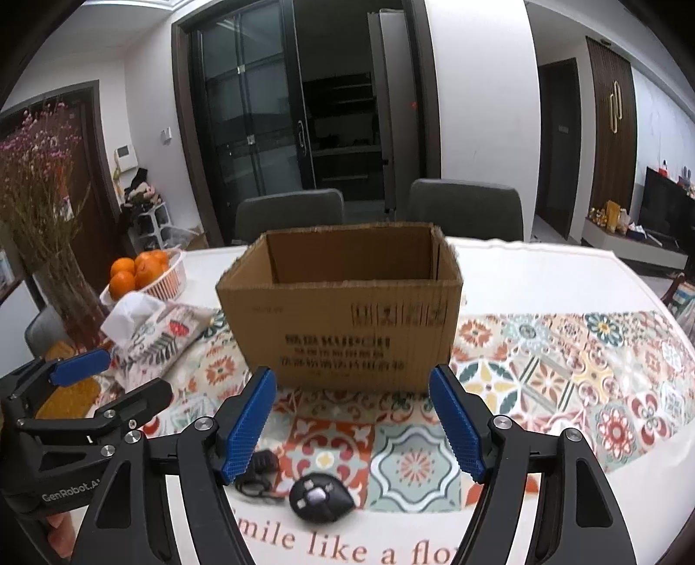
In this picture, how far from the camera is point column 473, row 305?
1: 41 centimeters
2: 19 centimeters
1
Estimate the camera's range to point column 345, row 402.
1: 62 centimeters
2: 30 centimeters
2
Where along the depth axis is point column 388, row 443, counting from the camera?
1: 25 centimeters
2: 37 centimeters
1
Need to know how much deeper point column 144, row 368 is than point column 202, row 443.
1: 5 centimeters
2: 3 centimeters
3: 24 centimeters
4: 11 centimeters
3
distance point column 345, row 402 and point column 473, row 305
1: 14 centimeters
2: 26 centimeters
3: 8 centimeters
2
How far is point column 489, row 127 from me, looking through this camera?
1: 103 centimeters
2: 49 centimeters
1
